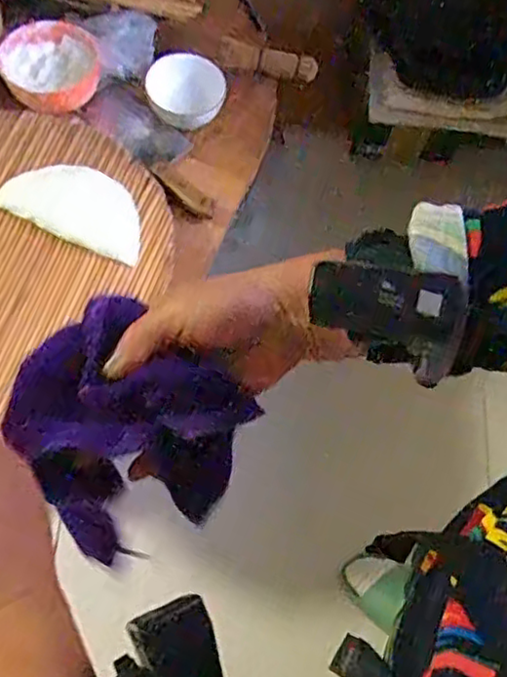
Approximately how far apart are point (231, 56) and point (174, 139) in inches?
6.34

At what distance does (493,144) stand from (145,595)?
1.037 m

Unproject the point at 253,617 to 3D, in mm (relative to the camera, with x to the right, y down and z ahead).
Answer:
(1, 520, 1284)

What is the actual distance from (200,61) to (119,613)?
93.0cm

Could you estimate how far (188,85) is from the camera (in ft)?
3.508

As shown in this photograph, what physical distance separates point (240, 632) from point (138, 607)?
193 millimetres

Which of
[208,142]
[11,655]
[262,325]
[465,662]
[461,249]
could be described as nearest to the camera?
[11,655]

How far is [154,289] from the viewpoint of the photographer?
0.952 metres

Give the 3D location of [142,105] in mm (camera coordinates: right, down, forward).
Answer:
(-177, -373, 1085)

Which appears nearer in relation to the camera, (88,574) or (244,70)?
(244,70)

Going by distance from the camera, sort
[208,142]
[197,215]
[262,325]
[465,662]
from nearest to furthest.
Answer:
[465,662]
[262,325]
[197,215]
[208,142]

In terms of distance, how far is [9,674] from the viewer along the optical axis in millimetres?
261

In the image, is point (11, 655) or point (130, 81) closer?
point (11, 655)

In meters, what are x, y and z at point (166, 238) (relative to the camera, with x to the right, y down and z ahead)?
(-0.122, -0.141, 0.954)

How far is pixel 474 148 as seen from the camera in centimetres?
125.7

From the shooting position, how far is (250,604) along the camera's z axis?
1.291 metres

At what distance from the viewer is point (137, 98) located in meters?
1.086

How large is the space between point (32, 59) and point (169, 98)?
0.231 m

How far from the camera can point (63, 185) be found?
984 mm

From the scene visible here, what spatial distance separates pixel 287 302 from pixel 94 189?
0.691m

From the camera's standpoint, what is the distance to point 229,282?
372 millimetres

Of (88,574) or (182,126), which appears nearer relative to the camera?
(182,126)

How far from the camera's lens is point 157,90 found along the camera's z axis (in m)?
1.056
